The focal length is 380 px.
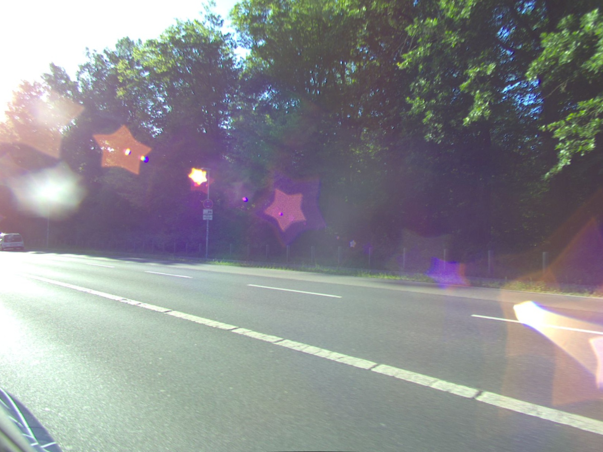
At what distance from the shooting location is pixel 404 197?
16822mm

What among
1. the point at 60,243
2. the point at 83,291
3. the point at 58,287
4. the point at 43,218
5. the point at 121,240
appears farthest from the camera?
the point at 43,218

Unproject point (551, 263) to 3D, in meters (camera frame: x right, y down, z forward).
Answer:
(8.95, 1.30, 13.09)

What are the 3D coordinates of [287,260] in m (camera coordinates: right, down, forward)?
(-0.73, 1.88, 20.98)

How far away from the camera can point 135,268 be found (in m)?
16.9

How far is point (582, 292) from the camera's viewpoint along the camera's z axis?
28.1 feet

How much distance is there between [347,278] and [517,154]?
1167cm

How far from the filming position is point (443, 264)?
15.2 m

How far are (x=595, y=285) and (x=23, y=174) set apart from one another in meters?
52.6

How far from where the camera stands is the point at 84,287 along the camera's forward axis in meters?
11.1

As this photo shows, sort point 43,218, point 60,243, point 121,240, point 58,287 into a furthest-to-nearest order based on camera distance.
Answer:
1. point 43,218
2. point 60,243
3. point 121,240
4. point 58,287

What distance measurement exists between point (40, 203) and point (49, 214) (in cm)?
637

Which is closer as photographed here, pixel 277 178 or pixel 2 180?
pixel 277 178

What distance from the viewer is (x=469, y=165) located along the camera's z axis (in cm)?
1751

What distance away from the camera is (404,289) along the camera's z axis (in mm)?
9361

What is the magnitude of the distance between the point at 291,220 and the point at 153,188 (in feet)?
36.1

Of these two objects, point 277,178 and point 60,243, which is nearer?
point 277,178

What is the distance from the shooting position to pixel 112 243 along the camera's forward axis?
37.6 metres

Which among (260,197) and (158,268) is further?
(260,197)

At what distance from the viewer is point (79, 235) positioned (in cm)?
4171

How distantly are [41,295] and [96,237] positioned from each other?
33320 mm

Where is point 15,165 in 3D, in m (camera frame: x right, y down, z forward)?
(-32.79, -6.71, 44.53)

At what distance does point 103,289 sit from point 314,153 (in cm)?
1356
